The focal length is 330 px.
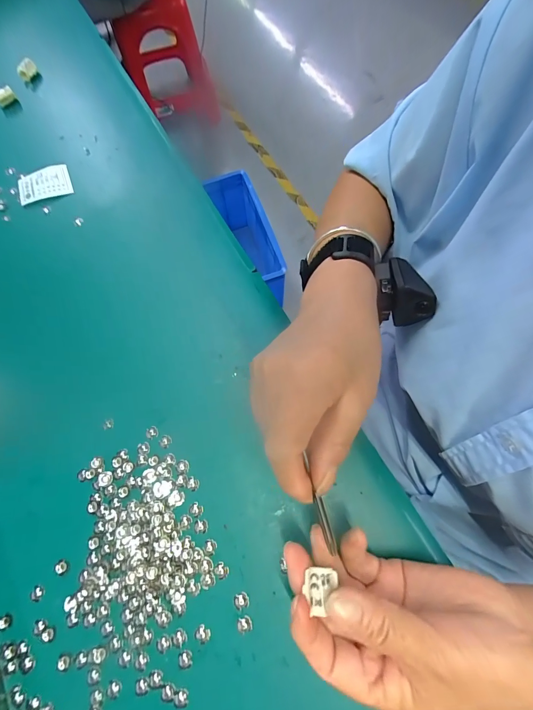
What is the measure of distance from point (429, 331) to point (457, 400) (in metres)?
0.054

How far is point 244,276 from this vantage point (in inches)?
12.31

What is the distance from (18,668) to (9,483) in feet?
0.409

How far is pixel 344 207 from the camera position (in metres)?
0.288

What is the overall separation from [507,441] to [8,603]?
14.38 inches

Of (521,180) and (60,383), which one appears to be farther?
(60,383)

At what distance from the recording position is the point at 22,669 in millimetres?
223

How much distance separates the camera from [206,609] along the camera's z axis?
228 millimetres

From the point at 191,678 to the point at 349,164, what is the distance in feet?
1.371

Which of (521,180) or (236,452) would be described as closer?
(521,180)

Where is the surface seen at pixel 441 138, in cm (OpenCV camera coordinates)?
(12.1, -15.0, 22.6)

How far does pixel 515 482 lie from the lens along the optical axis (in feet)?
0.693

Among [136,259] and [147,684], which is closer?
[147,684]

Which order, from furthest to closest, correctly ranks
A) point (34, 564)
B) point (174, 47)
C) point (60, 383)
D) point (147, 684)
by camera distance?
point (174, 47) > point (60, 383) > point (34, 564) > point (147, 684)

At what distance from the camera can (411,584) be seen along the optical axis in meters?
0.200

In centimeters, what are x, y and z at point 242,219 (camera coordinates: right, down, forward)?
(-8.6, -48.2, 115.7)

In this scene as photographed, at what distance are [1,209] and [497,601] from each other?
1.736 ft

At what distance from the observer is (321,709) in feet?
0.685

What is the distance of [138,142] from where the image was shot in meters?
0.390

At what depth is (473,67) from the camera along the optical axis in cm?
18.0

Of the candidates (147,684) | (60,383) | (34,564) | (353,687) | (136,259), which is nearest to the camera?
(353,687)

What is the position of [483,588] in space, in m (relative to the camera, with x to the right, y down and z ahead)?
(0.127, 0.136, 0.190)

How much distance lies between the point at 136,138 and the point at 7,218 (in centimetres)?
17.1
